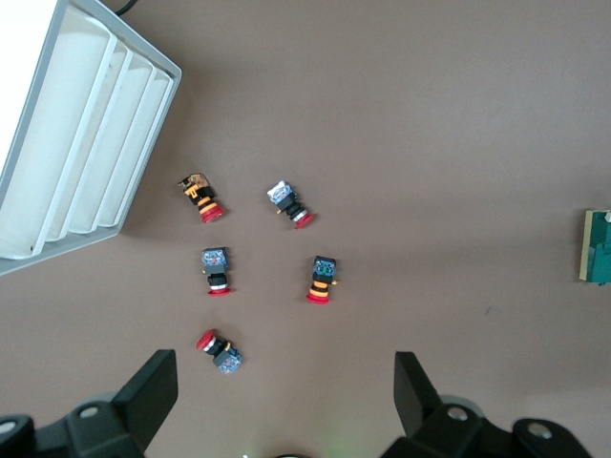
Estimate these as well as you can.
Question: Find the distance between pixel (412,45) and the camera. Use a full sentence.
Answer: Pixel (412,45) appears at a camera distance of 0.575 m.

Question: Find the distance between pixel (110,86) and the camera. Use a full sentence.
Answer: Pixel (110,86) appears at a camera distance of 0.425 m.

Question: Find the distance between pixel (127,291) and the camera. Use a full sentence.
Answer: Pixel (127,291) appears at a camera distance of 0.636 m.

Question: Find the distance between pixel (234,403) and the camera. Use a full sentence.
Answer: Pixel (234,403) appears at a camera distance of 0.674 m.

Question: Find the distance between pixel (363,374) and the camera. Use a full sentence.
Answer: Pixel (363,374) appears at a camera distance of 0.668 m.

